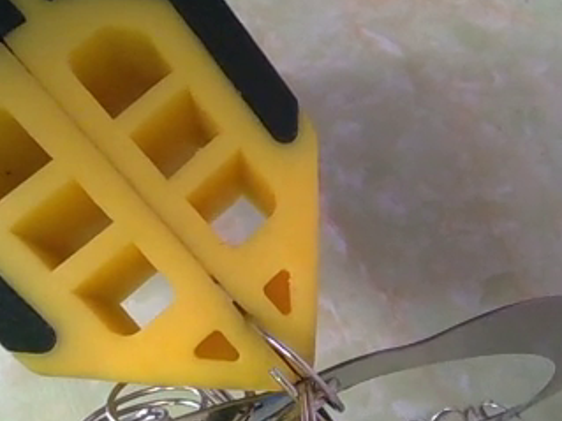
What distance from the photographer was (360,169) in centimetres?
33.3

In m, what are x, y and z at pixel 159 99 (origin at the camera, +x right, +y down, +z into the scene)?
(-0.016, -0.015, 0.090)

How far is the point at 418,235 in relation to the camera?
310mm

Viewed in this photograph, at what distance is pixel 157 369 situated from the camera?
94 mm

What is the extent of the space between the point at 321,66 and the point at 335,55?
0.011 m

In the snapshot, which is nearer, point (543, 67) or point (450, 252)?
point (450, 252)

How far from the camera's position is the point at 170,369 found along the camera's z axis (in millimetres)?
94

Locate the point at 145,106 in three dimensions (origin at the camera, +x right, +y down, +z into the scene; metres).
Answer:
(-0.018, -0.014, 0.090)

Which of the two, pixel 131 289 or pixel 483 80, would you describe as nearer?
pixel 131 289

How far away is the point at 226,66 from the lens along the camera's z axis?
9.2 centimetres

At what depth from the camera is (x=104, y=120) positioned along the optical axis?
0.089 m

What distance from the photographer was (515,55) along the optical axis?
1.177 feet

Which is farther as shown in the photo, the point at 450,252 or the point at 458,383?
the point at 450,252

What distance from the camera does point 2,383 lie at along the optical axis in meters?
0.297

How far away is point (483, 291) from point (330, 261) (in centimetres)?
6.8

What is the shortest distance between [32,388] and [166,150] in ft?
0.760

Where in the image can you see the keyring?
(157, 413)
